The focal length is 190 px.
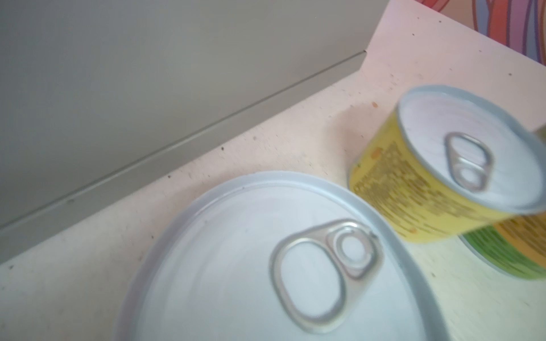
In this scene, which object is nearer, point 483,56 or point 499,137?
point 499,137

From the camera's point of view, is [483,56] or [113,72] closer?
[113,72]

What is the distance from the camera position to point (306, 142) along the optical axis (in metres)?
0.161

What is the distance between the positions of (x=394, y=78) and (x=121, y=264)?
0.296 meters

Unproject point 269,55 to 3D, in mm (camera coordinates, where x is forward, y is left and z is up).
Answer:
(117, 3, 64)

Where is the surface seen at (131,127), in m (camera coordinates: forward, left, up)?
(0.090, 0.068, 0.018)

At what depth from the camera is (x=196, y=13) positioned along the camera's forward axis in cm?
7.6

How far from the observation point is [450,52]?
0.277 metres

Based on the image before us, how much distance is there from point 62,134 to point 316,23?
144 mm

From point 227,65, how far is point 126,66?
4.5 cm

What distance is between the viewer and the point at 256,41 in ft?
0.339

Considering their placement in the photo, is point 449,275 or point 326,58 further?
point 326,58

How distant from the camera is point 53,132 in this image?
0.239 feet

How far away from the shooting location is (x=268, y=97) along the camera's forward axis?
15.0 cm

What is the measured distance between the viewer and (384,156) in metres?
0.106

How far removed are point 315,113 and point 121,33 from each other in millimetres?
146

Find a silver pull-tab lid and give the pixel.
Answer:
[236,266]

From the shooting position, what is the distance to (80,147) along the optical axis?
8.2cm
